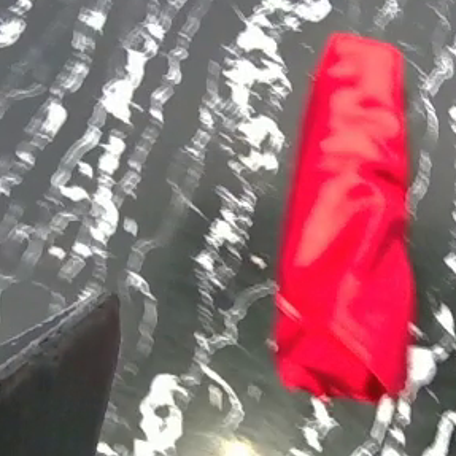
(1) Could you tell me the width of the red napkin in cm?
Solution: Around 7.1 cm.
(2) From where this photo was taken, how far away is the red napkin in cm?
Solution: Around 32.0 cm.
